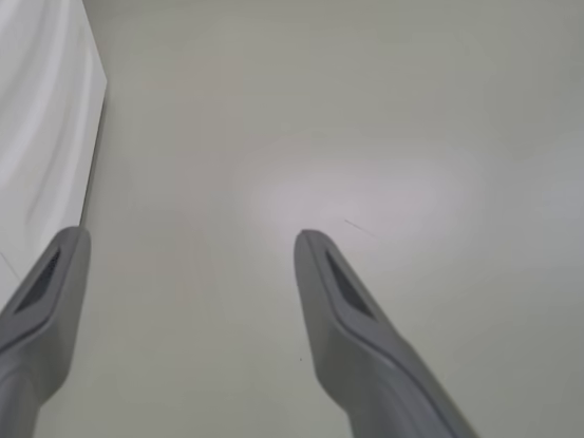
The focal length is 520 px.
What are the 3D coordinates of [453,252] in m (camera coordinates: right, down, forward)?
(0.131, 0.026, 0.475)

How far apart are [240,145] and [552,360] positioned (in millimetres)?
326

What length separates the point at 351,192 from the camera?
51.8cm

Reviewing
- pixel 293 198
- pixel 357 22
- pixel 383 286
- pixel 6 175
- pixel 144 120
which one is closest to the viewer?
pixel 6 175

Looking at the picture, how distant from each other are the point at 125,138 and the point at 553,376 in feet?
1.464

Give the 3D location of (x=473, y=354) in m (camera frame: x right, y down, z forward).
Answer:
(0.127, 0.096, 0.421)

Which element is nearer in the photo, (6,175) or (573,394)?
(6,175)

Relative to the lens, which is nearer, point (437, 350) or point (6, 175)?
point (6, 175)

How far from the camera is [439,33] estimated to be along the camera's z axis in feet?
2.205

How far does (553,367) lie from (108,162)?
436 mm

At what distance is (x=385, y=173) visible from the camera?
0.533 metres

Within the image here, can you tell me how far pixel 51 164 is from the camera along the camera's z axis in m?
0.416

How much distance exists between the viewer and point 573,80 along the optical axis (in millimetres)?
607

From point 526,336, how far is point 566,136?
8.99 inches

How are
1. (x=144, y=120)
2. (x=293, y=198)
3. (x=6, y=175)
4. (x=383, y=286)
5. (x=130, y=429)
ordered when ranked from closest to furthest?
(x=6, y=175), (x=130, y=429), (x=383, y=286), (x=293, y=198), (x=144, y=120)

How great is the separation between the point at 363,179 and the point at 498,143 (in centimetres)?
13.8

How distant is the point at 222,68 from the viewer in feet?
2.130

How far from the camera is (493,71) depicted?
622 millimetres

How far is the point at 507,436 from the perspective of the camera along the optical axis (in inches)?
15.20

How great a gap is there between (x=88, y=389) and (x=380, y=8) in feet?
1.949

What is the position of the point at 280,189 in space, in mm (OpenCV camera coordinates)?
(-12, -29, 522)

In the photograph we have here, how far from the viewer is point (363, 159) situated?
544 millimetres
